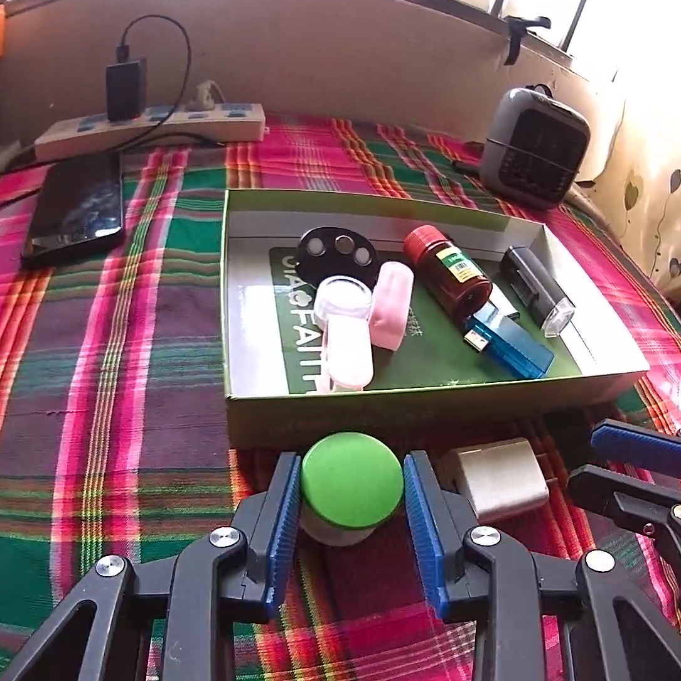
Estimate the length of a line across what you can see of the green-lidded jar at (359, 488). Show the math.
True span ≈ 2.9 cm
Endpoints: (301, 488), (402, 489)
Apparent span = √((402 - 301)² + (489 - 488)²) = 101 px
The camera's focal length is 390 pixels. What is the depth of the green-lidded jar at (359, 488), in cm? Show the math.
Distance from the camera = focal length × true span / apparent span = 390 × 2.9 / 101 = 11.2 cm
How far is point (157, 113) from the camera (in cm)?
31.1
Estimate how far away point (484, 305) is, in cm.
21.2
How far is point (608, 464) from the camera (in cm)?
17.8
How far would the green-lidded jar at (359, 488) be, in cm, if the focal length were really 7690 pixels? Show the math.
Distance from the camera = focal length × true span / apparent span = 7690 × 2.9 / 101 = 220.8 cm
